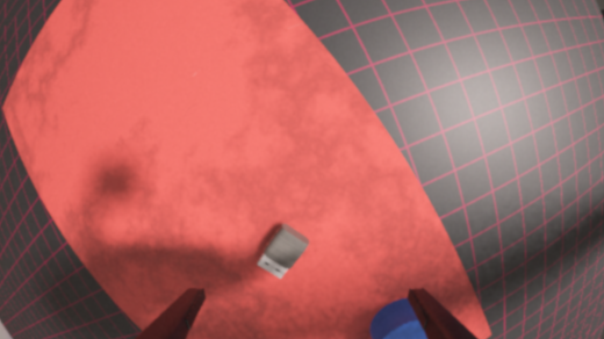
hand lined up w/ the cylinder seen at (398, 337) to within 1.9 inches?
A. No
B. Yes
A. No
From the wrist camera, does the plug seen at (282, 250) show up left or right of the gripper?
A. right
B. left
B. left
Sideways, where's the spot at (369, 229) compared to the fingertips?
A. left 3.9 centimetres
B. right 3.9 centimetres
B. right 3.9 centimetres
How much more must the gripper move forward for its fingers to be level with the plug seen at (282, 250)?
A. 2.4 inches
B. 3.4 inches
A. 2.4 inches
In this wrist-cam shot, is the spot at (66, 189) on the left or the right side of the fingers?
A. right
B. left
B. left
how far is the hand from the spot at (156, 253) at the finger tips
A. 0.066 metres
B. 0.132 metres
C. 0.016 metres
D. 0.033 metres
B. 0.132 metres
